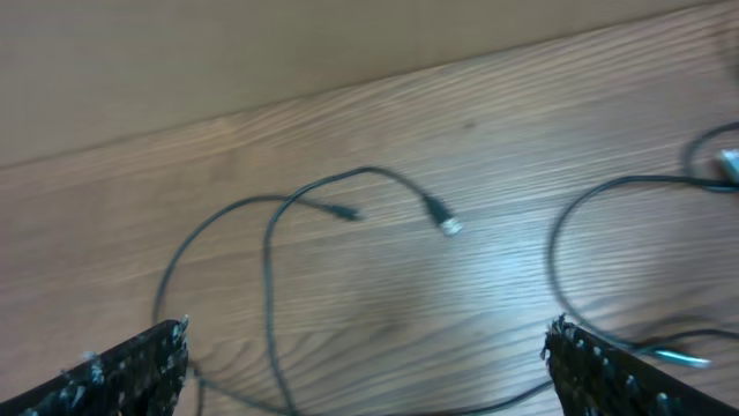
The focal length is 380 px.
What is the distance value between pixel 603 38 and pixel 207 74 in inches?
15.65

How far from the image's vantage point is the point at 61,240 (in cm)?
44.1

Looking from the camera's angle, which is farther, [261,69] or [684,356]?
[261,69]

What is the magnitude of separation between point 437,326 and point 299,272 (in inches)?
5.57

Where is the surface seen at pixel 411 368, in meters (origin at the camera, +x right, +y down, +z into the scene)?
(0.036, 0.140, 0.329)

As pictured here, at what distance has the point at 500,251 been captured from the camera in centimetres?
33.9

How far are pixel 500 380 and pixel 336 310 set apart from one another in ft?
0.509

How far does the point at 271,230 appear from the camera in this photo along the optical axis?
39.0 cm

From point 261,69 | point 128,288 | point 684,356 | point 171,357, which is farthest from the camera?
point 128,288

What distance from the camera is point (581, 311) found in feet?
1.028

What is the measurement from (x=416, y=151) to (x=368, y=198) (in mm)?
67

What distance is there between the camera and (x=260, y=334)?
364 mm

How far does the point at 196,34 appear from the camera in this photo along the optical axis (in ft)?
1.064

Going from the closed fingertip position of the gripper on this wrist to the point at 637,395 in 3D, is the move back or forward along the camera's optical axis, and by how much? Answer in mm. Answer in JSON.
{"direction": "back", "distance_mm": 29}

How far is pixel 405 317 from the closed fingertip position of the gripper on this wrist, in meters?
0.256

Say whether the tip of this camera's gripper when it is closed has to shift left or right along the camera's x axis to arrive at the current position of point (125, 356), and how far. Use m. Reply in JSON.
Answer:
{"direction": "left", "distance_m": 0.049}

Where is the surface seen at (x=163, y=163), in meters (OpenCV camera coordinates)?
(-0.246, -0.054, 0.440)

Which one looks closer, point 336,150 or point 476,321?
point 476,321

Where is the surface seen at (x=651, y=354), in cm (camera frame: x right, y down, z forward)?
(22.3, 11.5, 29.4)

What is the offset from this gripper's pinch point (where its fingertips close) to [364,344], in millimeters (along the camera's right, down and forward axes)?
(-5, 90, 247)

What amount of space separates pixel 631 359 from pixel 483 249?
276 millimetres

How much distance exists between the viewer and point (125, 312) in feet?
1.310

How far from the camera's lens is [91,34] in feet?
1.020

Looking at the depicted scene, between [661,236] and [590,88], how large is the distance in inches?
5.94

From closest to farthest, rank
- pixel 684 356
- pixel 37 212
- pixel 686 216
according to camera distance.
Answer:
pixel 684 356, pixel 686 216, pixel 37 212

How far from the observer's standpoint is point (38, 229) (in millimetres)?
453

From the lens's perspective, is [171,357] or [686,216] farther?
[686,216]
